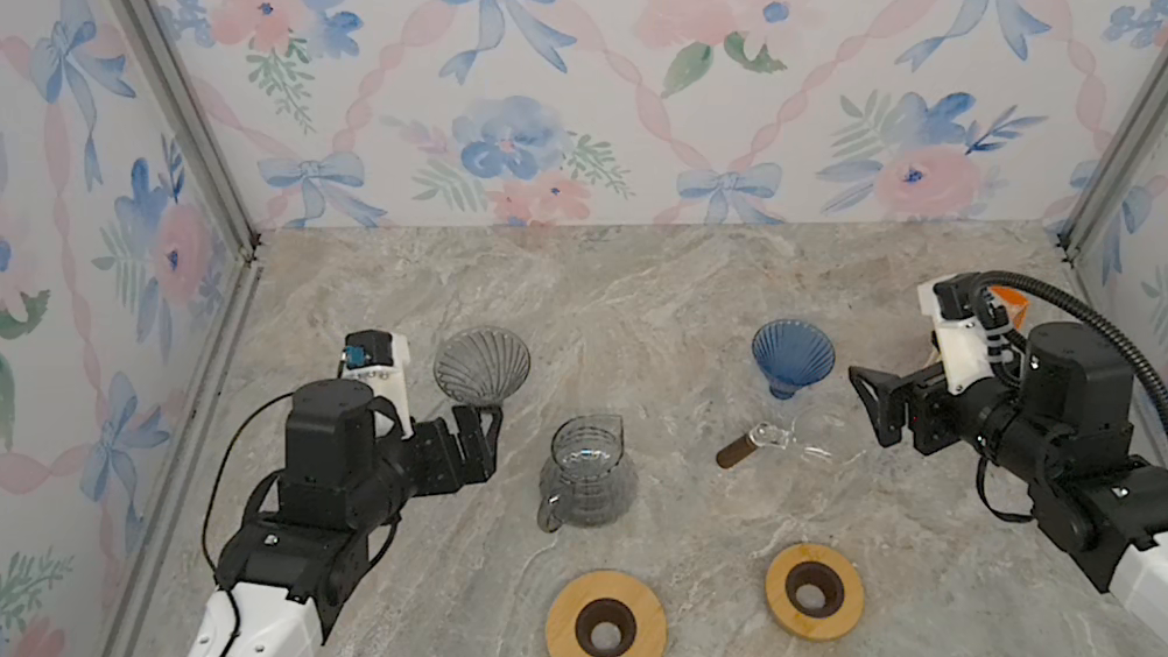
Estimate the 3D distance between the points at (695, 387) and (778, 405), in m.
0.103
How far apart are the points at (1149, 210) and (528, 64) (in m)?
0.812
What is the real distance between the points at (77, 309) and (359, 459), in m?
0.459
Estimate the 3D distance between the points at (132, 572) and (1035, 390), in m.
0.929
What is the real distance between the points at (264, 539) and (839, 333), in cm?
77.9
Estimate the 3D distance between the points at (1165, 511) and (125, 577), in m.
0.991
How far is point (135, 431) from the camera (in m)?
0.992
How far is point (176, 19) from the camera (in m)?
1.005
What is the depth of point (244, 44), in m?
1.030
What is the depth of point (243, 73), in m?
1.059
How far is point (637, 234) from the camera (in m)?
1.240
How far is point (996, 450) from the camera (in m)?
0.670
